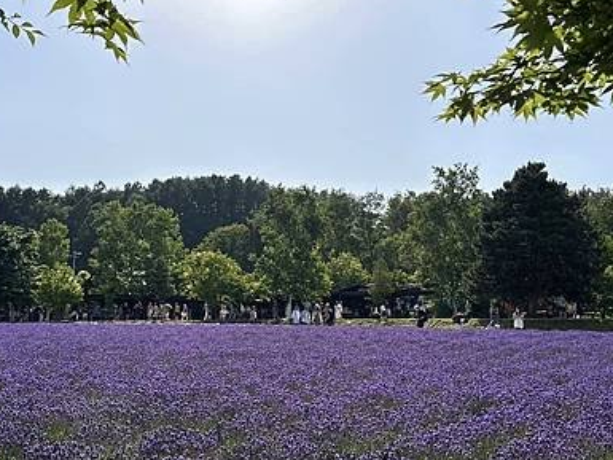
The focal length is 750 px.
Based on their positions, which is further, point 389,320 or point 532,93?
point 389,320

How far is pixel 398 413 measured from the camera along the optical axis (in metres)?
7.95

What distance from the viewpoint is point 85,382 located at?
1021cm

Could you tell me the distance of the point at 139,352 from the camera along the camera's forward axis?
646 inches

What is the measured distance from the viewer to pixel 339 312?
192 feet

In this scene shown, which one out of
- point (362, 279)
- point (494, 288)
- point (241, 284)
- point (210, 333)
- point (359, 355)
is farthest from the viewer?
point (362, 279)

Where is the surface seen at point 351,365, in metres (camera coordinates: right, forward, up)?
(0.83, 13.99, -2.53)

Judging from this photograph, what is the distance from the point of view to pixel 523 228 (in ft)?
159

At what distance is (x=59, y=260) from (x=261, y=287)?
19.2 m

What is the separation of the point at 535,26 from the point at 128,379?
353 inches

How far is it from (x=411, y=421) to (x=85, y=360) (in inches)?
333

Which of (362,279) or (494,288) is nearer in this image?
(494,288)

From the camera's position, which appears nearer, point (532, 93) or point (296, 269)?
point (532, 93)

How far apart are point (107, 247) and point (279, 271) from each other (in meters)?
15.3

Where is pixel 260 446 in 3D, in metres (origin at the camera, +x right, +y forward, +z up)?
(-0.37, 5.97, -1.74)

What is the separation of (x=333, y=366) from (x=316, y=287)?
36936mm

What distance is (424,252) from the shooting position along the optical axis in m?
48.9

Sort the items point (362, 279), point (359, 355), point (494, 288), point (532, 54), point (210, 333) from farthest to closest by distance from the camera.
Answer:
point (362, 279) > point (494, 288) > point (210, 333) > point (359, 355) > point (532, 54)

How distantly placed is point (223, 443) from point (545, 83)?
13.5 ft

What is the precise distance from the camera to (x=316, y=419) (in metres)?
7.34

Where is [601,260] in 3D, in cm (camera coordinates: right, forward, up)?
(1923, 4973, -200)

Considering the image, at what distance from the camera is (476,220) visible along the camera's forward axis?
162 ft

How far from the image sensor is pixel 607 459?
607 centimetres
